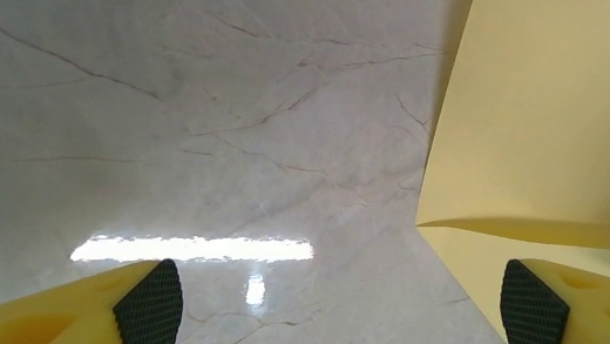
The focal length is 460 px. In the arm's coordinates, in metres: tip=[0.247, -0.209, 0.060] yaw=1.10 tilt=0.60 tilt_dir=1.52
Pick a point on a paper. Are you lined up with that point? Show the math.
Paper: pixel (560, 85)
Spot straight below the gripper: (257, 207)
Error right in the picture ≈ 0.114 m
Error up in the picture ≈ 0.025 m
Picture right, in the arm's axes = (cos(yaw), sin(yaw)) = (cos(1.10), sin(1.10)) = (0.454, 0.891)
Picture up, in the arm's axes = (-sin(yaw), cos(yaw)) = (-0.891, 0.454)
Move = error right × picture right + error up × picture up = 0.114 × (0.454, 0.891) + 0.025 × (-0.891, 0.454) = (0.029, 0.113) m
Target = tip + move = (0.247, -0.209) + (0.029, 0.113) = (0.276, -0.096) m
Distance to move = √(0.029² + 0.113²) = 0.117 m
Lined up (within 0.02 m)? 0.117 ≥ 0.02, so no
